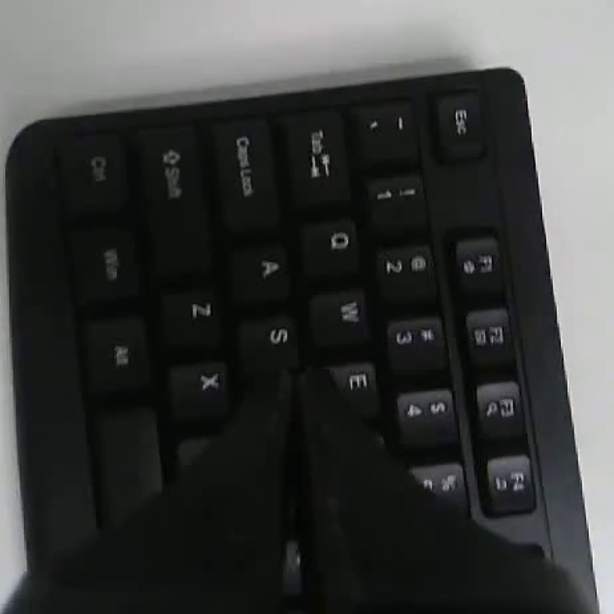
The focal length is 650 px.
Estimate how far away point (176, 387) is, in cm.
16.6
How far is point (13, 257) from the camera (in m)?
0.17
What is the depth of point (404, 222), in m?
0.17
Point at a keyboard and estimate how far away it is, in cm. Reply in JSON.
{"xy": [350, 231], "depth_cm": 16.9}
